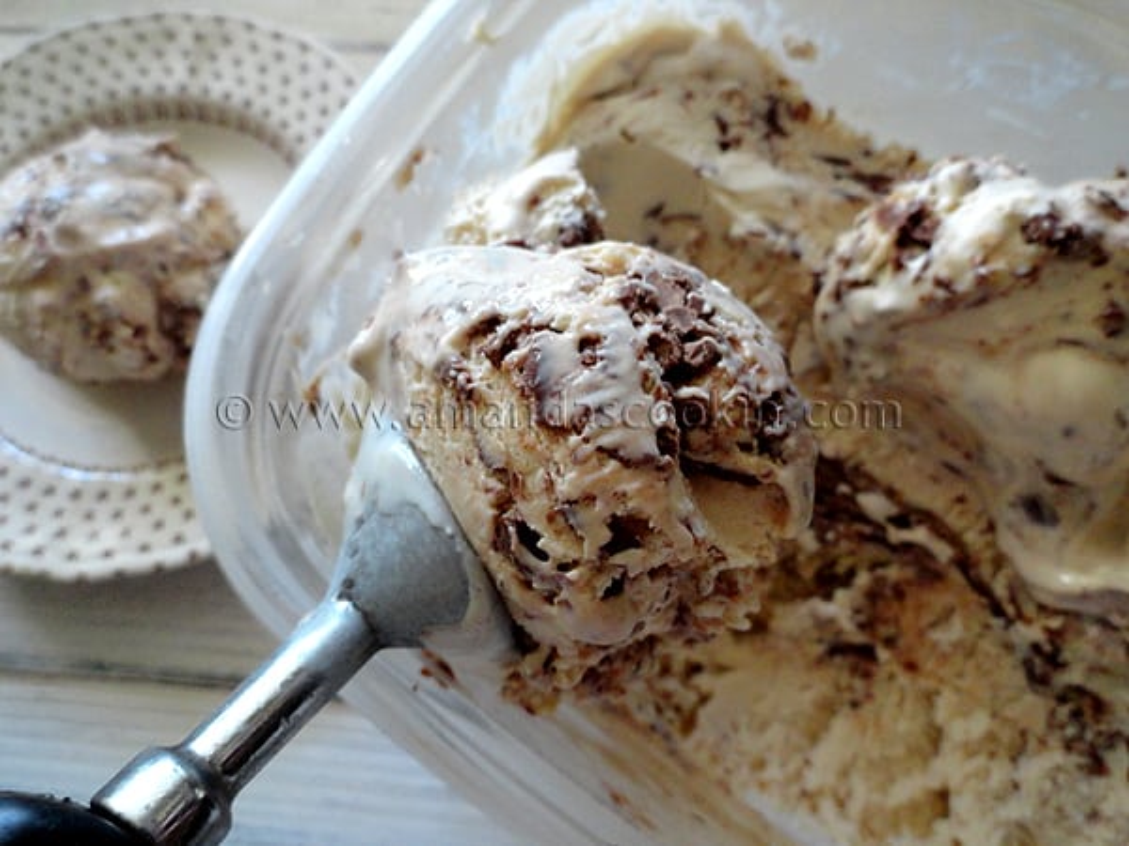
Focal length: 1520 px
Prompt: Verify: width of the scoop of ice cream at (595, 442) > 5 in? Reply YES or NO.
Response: NO

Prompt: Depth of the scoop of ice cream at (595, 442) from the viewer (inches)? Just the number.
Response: 7.0

